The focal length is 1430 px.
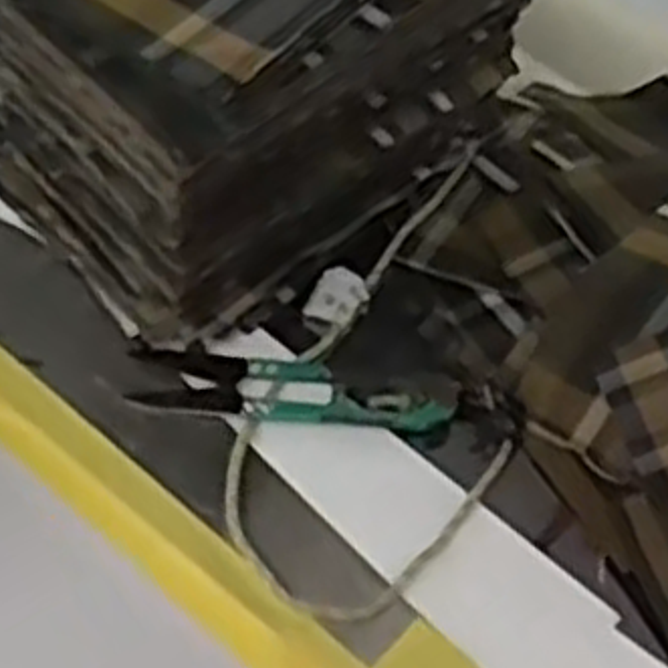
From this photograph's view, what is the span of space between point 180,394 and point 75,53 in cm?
12.0

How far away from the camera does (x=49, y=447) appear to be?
17.59 inches

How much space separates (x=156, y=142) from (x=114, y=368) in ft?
0.328

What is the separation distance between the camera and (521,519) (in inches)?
17.53

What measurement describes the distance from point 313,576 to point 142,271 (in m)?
0.110

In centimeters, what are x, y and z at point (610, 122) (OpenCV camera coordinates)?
(10.8, -8.3, 55.5)

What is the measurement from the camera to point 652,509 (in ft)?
1.438

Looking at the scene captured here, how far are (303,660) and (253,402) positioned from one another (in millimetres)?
90

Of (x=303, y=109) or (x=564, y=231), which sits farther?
(x=564, y=231)

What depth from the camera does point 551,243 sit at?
0.489 metres

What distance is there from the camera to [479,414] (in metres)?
0.462

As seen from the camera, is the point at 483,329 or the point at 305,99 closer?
the point at 305,99

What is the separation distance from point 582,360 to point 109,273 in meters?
0.156

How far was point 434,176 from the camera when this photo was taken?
51.5 centimetres

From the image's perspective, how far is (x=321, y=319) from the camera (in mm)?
485

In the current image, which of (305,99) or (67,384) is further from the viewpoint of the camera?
(67,384)

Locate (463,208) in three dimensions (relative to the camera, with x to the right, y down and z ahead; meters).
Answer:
(0.047, -0.046, 0.522)

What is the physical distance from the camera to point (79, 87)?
16.06 inches

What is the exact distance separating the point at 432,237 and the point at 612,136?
0.297ft

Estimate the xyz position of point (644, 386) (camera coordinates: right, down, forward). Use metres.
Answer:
(0.097, 0.016, 0.446)

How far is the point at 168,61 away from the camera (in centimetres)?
38.6
